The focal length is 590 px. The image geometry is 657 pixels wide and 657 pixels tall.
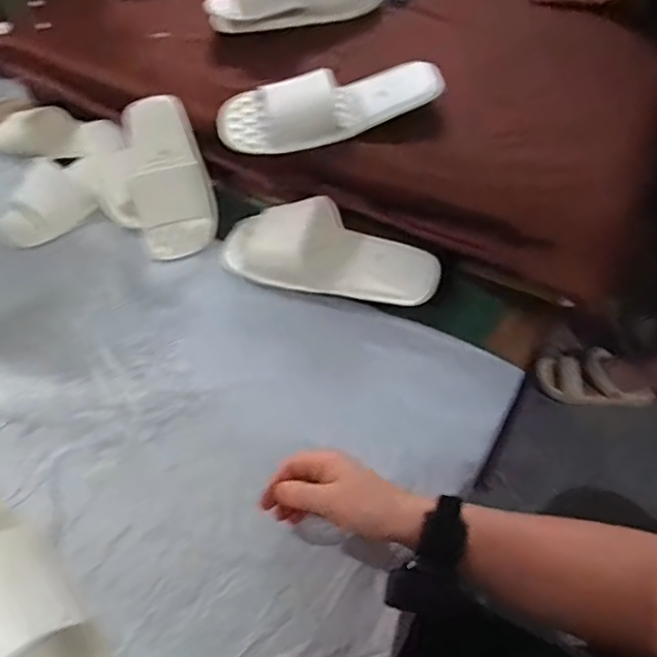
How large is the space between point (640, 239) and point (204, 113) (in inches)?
37.03

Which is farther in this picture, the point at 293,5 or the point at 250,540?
the point at 293,5

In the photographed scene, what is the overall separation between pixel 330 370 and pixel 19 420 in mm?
339

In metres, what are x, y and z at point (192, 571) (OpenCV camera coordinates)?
(-0.126, 0.226, 0.551)

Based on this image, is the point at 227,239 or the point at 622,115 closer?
the point at 227,239

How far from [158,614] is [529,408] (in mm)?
1042

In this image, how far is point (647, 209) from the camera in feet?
3.838

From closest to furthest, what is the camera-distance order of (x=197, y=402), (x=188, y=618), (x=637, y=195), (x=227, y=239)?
(x=188, y=618) → (x=197, y=402) → (x=227, y=239) → (x=637, y=195)

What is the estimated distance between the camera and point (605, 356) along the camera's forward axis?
1.332m

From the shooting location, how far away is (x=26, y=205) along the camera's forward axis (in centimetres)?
80.7

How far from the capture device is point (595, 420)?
132.7 centimetres

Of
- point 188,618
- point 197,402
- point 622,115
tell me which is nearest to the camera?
point 188,618

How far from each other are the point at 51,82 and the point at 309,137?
0.433 m

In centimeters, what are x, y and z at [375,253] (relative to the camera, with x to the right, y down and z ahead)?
(5.7, -9.1, 71.9)

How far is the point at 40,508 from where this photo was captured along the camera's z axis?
0.573 metres

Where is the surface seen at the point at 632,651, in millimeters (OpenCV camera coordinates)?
(235, 250, 460)

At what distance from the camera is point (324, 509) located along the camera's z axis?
0.517 m

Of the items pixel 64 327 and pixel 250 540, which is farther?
pixel 64 327

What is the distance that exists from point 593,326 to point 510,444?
359mm

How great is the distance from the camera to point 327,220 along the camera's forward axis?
0.718m

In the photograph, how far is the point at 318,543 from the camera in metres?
0.560

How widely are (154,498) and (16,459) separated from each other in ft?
0.502

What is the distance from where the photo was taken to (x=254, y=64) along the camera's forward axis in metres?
0.901
